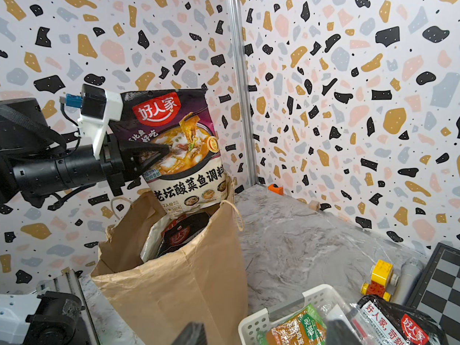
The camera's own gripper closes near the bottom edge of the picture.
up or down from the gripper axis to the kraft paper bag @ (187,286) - down
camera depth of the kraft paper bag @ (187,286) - 35.9 cm
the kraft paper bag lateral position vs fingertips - left: 11.7 cm
